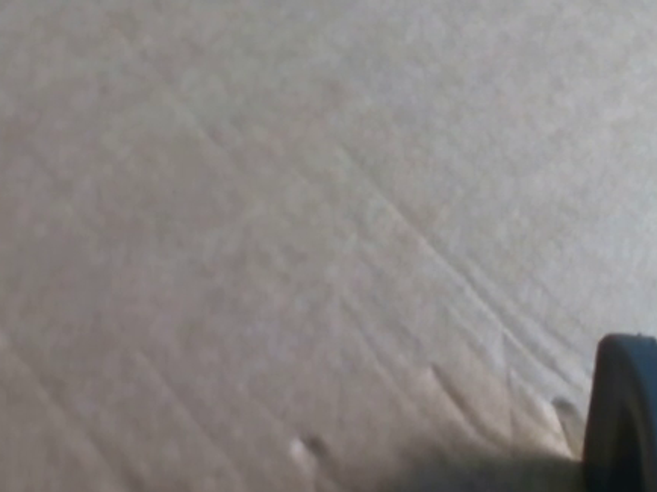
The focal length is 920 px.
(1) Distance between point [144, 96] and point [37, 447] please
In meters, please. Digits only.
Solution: 0.040
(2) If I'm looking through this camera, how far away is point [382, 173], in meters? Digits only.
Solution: 0.101
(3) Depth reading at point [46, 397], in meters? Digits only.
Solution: 0.076
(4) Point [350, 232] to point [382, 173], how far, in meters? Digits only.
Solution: 0.010
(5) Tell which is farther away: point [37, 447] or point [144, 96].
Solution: point [144, 96]
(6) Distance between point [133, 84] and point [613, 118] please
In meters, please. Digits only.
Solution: 0.061
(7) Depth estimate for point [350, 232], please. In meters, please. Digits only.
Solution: 0.095
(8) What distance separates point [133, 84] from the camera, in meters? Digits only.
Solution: 0.097
